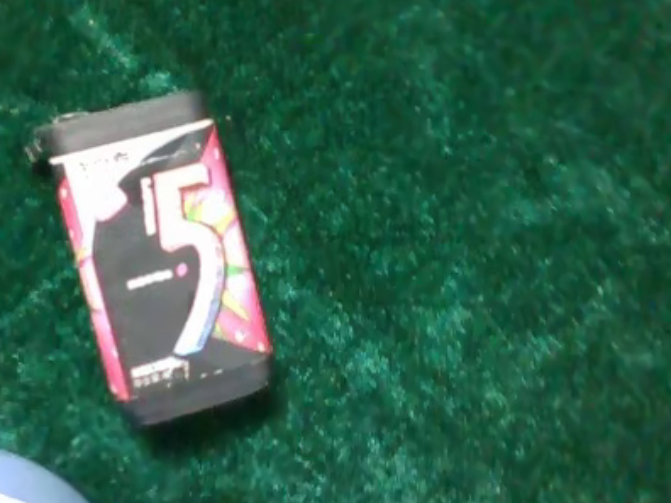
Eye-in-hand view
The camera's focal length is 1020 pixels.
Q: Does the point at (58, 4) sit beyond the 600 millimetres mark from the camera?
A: No.
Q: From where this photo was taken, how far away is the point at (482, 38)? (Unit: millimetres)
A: About 315 millimetres.
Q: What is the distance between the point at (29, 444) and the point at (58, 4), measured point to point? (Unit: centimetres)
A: About 13 centimetres.
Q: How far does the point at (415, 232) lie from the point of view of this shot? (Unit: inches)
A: About 12 inches.
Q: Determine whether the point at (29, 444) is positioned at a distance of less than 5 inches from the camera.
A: No.
